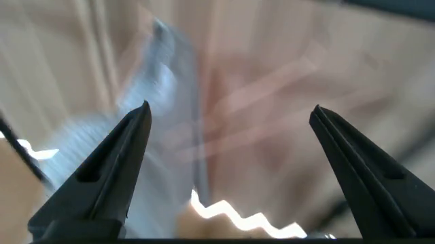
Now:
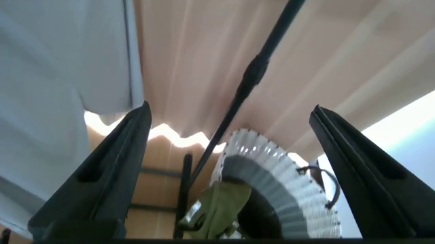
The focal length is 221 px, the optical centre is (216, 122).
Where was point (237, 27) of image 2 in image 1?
[306, 131]
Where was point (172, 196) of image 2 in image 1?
out of view
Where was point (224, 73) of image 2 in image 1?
[290, 166]
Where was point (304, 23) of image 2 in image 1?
[377, 130]
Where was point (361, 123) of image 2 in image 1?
out of view
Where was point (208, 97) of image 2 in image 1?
[271, 186]
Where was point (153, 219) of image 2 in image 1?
out of view
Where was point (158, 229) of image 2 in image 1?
out of view
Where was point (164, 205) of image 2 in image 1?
out of view
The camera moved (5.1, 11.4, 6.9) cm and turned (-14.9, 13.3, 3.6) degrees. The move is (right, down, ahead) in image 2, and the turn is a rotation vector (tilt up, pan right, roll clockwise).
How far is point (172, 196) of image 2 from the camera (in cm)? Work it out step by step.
In image 1: out of view, so can't triangulate
Depth ≈ 92.9 cm
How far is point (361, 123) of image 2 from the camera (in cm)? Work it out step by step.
In image 1: out of view, so can't triangulate
Depth ≈ 86.4 cm
